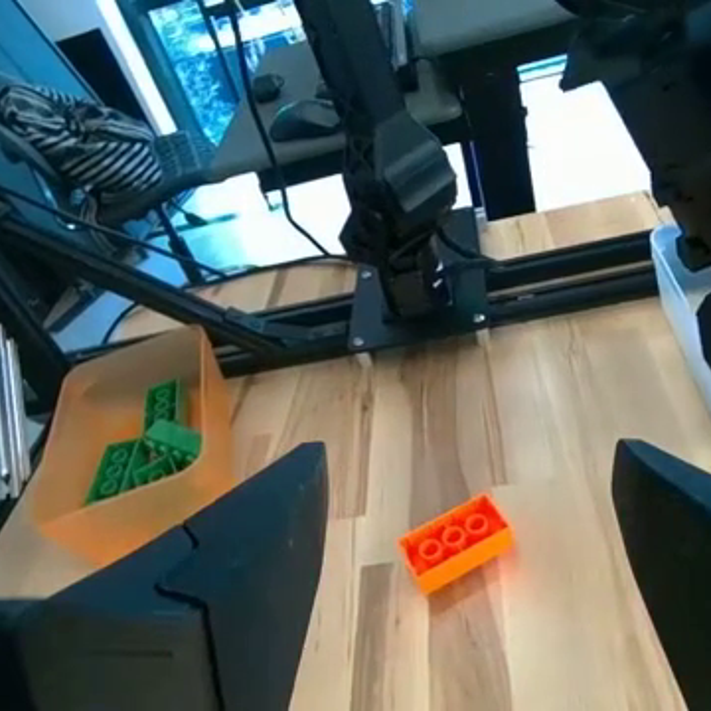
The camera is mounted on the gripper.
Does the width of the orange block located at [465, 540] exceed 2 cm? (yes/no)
yes
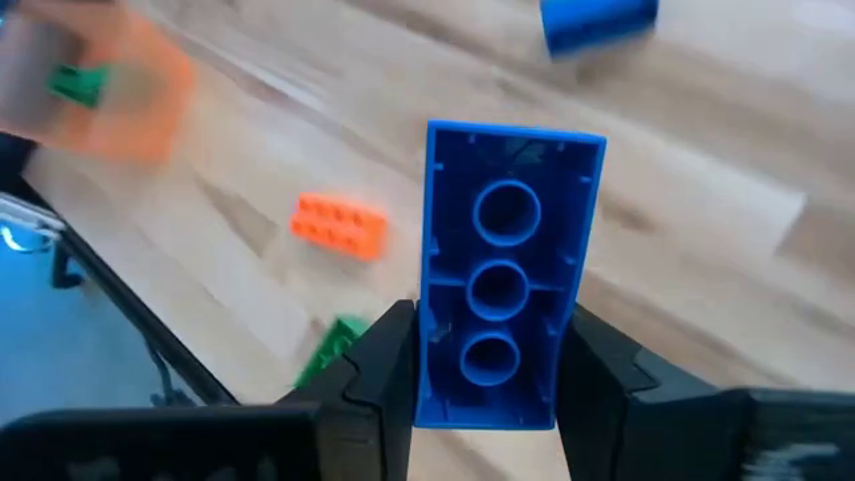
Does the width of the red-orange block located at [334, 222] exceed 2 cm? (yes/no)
yes
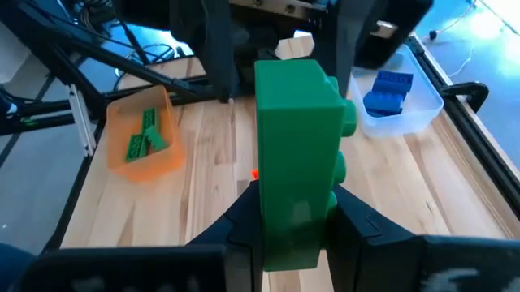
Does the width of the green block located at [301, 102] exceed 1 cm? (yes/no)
yes
